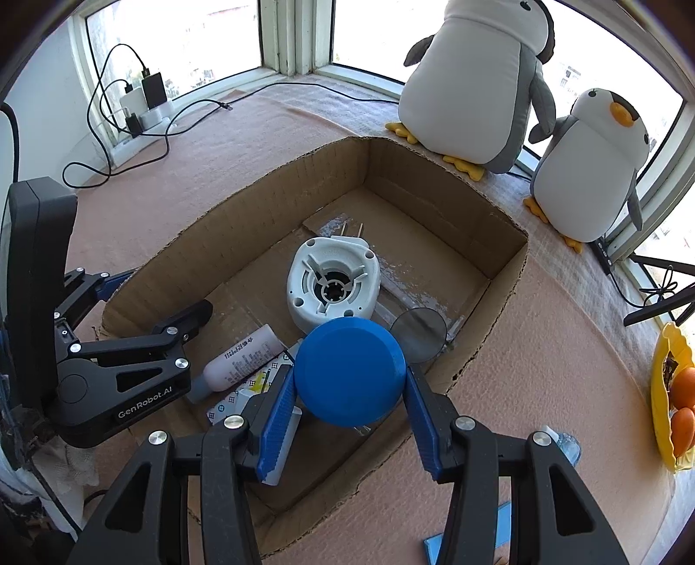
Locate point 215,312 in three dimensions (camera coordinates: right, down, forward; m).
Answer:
(-0.099, 0.008, 0.182)

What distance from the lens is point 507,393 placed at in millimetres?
171

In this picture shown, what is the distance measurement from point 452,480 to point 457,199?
19.2 centimetres

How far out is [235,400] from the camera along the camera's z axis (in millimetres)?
143

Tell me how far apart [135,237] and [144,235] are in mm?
15

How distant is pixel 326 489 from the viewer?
11.6 centimetres

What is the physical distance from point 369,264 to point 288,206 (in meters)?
0.10

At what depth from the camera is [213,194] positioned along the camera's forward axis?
0.24m

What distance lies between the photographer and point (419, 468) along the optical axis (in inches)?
5.80

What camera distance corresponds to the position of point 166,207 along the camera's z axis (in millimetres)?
236

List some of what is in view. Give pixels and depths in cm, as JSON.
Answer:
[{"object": "pink-white tube", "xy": [243, 354], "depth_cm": 14.8}, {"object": "cardboard box", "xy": [243, 204], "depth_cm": 16.7}, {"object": "blue round lid", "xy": [350, 370], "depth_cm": 11.0}]

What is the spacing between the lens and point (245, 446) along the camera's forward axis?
0.07 metres

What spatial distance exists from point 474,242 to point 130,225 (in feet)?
1.17

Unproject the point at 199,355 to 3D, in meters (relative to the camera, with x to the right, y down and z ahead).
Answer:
(-0.106, 0.038, 0.167)

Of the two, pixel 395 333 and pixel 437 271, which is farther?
pixel 437 271

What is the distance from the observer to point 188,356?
166 mm

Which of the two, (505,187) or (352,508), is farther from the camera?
(505,187)

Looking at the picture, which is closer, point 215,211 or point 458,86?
point 215,211
